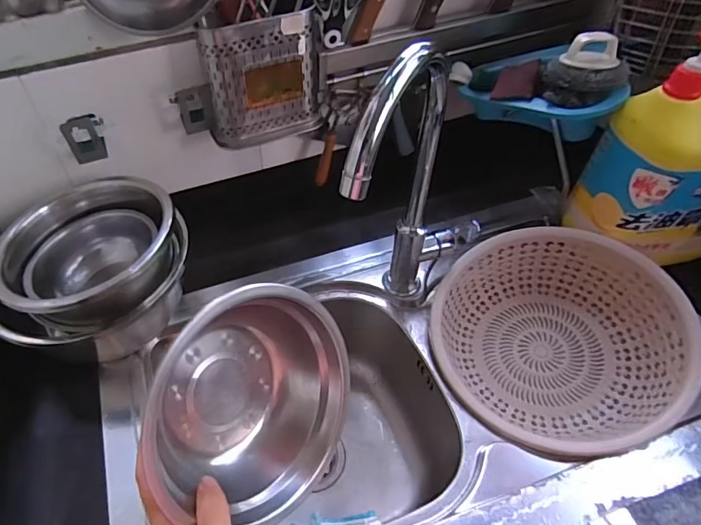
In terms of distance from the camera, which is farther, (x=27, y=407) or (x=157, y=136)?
(x=157, y=136)

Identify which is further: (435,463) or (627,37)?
(627,37)

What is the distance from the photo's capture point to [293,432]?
1.318 feet

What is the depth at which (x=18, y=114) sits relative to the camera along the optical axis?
0.562 m

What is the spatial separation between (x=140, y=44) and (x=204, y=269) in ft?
1.126

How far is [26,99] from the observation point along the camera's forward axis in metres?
0.556

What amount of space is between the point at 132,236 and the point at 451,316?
470 mm

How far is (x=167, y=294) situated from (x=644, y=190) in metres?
0.606

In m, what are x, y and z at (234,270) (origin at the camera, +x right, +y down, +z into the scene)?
(-0.198, 0.014, 0.766)

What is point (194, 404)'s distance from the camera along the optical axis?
36.5 centimetres

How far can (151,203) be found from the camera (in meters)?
0.567

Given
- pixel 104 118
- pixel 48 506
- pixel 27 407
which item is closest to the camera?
pixel 48 506

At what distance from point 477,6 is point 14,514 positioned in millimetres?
904

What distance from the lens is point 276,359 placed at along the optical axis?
0.412m

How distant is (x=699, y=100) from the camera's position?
58.6 centimetres

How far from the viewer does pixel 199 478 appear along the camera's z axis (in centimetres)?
34.4

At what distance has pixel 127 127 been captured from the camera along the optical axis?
63.0 centimetres

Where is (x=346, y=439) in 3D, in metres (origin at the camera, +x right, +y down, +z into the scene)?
(-0.011, 0.285, 0.750)

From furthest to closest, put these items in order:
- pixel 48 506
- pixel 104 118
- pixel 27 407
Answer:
1. pixel 104 118
2. pixel 27 407
3. pixel 48 506

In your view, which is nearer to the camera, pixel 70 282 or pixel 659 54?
pixel 70 282

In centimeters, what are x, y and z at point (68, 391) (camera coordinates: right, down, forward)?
(-42.0, 19.3, 63.6)

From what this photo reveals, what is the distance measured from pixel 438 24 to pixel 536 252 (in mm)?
365

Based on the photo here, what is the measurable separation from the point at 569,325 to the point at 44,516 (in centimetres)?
73.9
